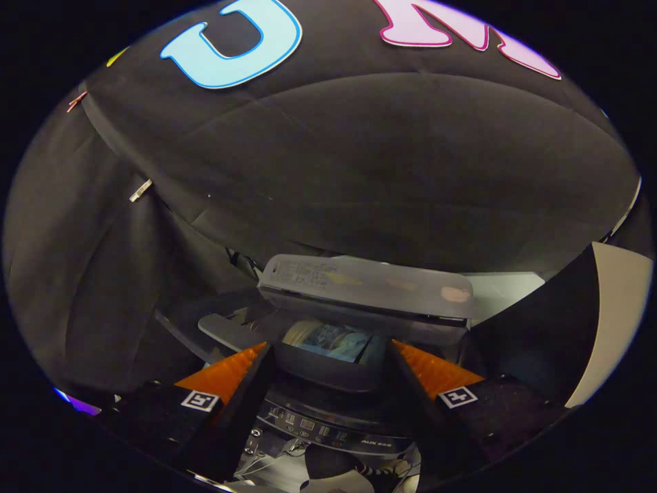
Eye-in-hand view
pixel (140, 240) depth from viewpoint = 25 in
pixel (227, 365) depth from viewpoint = 4 in
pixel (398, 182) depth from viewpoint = 18 in
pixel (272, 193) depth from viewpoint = 24 in
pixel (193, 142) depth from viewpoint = 18 in
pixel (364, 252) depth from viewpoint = 30 in
